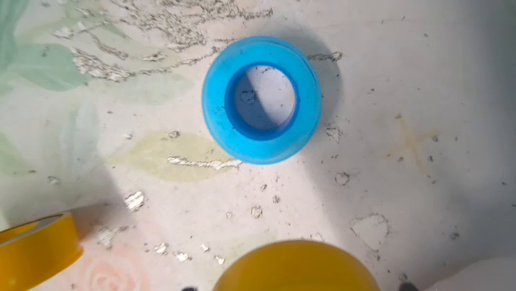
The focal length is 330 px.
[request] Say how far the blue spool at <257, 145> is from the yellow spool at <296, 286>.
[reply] roughly 8.1 centimeters
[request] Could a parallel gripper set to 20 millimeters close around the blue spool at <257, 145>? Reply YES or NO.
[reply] NO
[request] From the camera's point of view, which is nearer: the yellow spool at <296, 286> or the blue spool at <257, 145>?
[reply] the yellow spool
